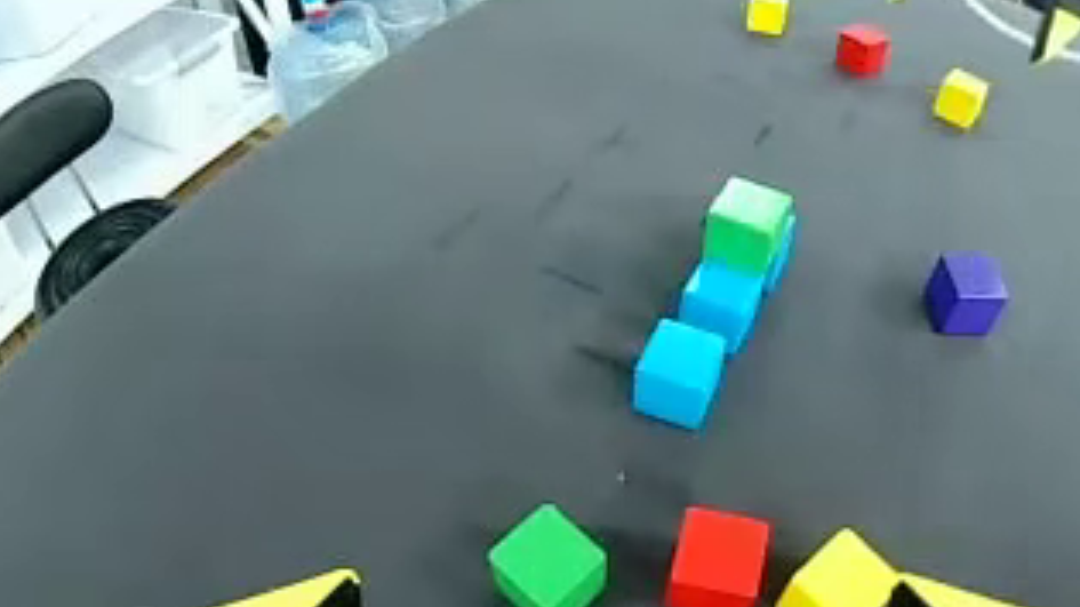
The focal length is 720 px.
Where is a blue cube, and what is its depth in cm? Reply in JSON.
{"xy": [677, 372], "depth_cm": 29.0}
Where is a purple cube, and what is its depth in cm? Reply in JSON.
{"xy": [968, 289], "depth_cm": 32.6}
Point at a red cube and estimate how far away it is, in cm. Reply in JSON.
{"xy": [721, 546], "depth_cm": 23.9}
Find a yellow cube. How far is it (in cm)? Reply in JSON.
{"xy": [838, 594], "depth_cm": 22.5}
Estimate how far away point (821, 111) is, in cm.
48.7
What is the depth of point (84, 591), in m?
0.233
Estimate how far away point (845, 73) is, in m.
0.527
